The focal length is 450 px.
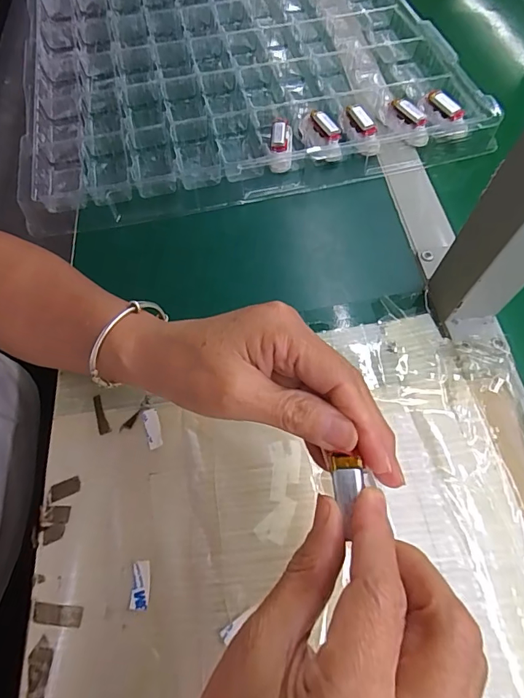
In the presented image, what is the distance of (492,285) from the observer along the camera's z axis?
0.319m

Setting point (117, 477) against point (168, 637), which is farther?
point (117, 477)

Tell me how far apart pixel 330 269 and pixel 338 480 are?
0.709 feet

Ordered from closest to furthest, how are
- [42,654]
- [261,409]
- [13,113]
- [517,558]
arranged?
[261,409] → [42,654] → [517,558] → [13,113]

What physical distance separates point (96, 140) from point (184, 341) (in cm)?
30.7

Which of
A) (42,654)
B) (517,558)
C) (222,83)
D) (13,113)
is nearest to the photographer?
(42,654)

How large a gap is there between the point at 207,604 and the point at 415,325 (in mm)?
240

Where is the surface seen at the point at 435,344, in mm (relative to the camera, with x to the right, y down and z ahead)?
(131, -6, 355)

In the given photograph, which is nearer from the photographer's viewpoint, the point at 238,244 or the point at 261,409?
the point at 261,409

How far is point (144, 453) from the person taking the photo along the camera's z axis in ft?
1.037

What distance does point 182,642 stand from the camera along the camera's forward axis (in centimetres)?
27.8

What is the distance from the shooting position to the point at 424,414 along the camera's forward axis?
332mm

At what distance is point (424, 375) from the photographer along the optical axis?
0.344m

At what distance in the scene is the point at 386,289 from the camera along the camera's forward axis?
1.228 feet

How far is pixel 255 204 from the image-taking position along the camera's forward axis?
1.340 ft

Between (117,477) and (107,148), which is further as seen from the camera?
(107,148)

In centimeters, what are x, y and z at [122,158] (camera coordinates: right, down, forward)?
(-14.4, -19.7, 42.8)

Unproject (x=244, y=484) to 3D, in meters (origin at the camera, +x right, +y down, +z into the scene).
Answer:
(-0.013, 0.087, 0.313)

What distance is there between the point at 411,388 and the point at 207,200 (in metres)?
0.241

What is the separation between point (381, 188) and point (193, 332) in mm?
280

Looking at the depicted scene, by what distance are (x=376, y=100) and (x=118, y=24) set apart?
0.348 meters

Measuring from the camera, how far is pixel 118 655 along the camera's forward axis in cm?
27.5

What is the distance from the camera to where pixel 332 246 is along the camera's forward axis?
40.0 centimetres
